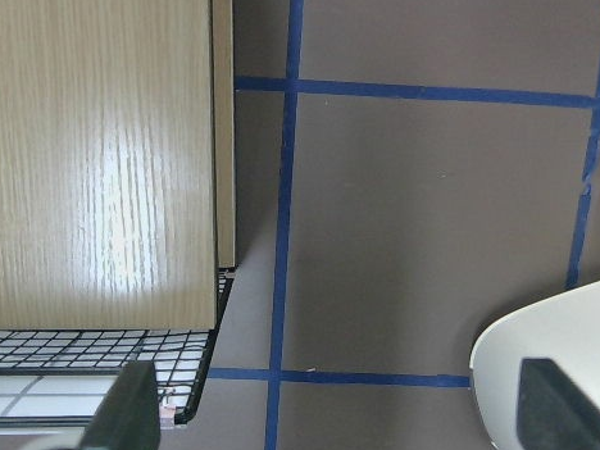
For point (559, 71) versus point (560, 408), the deeper object is point (559, 71).
The straight-line distance between point (194, 173) and point (541, 72) is 28.7 centimetres.
The segment joining point (340, 17) and point (381, 54) has a length of 4.3 centimetres.
Point (340, 17) lies at roughly 46.1 centimetres from the camera.
Between point (194, 173) and point (381, 54), the one that lies farther from the camera is point (381, 54).
The camera's distance to point (541, 72) comes out to 47.4 centimetres.
